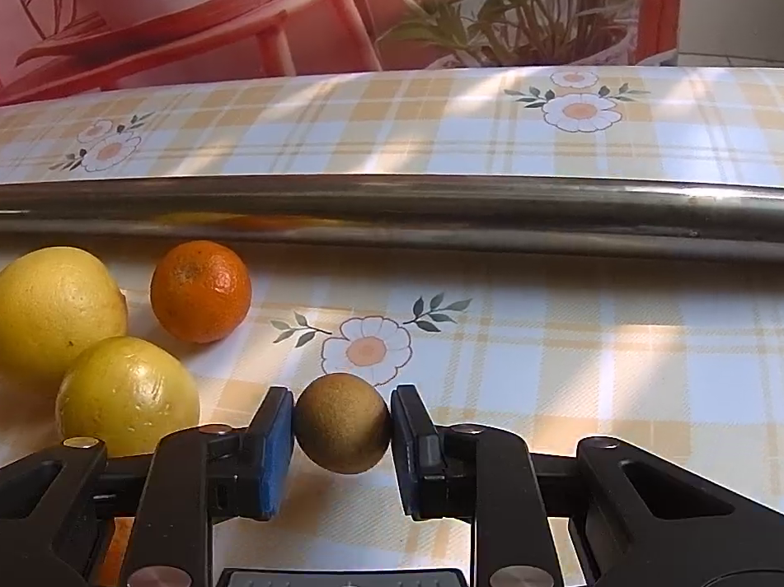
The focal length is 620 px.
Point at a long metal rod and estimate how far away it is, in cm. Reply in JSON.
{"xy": [537, 215], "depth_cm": 20.2}
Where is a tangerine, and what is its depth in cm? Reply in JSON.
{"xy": [203, 281], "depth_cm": 21.0}
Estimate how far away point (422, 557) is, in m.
0.152
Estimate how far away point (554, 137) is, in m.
0.267
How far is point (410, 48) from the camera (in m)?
0.699
